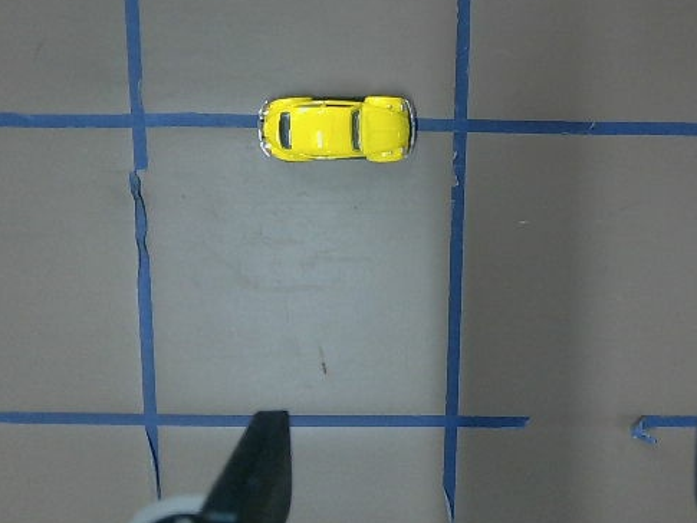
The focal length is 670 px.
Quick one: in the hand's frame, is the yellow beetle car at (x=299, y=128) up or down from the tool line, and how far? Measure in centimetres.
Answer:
up by 6.4 cm
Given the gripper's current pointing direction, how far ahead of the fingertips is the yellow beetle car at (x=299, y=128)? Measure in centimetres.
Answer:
approx. 31.4 cm
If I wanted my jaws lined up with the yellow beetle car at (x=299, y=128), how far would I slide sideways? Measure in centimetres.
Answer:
left by 11.1 cm
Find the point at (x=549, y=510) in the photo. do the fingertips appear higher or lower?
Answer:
higher
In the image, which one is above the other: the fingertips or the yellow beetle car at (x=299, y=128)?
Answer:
the yellow beetle car at (x=299, y=128)
